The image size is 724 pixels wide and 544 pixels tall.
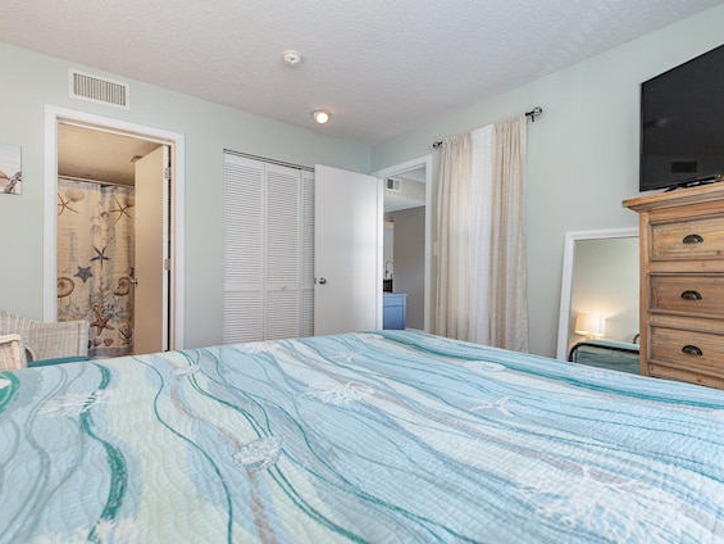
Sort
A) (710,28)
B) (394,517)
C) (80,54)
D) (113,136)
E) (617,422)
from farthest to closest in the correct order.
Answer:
(113,136) → (80,54) → (710,28) → (617,422) → (394,517)

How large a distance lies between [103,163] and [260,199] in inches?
87.2

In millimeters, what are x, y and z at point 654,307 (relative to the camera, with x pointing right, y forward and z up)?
(1400, 1821, -169)

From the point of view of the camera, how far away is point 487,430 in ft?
2.43

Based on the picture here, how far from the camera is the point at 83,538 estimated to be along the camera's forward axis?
1.41ft

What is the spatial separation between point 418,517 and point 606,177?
2711mm

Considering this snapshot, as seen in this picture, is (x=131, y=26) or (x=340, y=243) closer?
(x=131, y=26)

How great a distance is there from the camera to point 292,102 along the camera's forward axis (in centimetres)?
329

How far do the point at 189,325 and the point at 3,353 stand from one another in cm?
140

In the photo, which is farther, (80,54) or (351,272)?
(351,272)

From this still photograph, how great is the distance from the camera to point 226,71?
280 cm

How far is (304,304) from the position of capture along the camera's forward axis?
3.99 m

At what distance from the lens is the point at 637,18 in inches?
86.0

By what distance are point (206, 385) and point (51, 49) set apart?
9.30ft

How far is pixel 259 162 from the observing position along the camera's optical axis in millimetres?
3685

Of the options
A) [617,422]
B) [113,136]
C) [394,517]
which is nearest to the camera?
[394,517]

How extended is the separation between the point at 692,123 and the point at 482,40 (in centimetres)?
125

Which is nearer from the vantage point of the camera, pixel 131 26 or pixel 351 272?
pixel 131 26

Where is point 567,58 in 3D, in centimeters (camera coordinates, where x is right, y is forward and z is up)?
(140, 260, 146)

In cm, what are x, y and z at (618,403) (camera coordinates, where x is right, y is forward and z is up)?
(58, 87, -30)

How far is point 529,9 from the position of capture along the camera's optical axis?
6.96ft

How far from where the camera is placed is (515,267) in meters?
2.93

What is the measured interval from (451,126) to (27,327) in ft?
11.6
